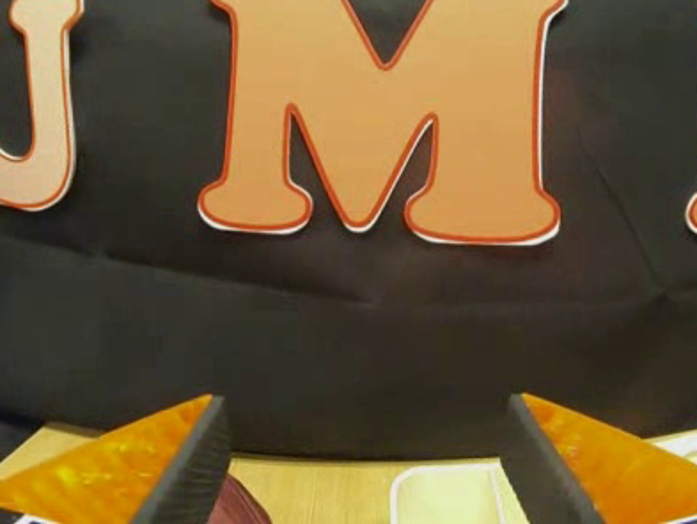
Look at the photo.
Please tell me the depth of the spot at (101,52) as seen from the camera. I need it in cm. 40.9 centimetres.
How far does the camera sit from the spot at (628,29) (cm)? 36.3 centimetres.
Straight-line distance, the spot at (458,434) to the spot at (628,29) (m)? 0.472 metres.
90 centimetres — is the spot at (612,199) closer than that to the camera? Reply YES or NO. YES.
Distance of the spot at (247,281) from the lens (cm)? 50.8 centimetres.
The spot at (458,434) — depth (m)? 0.579 metres.
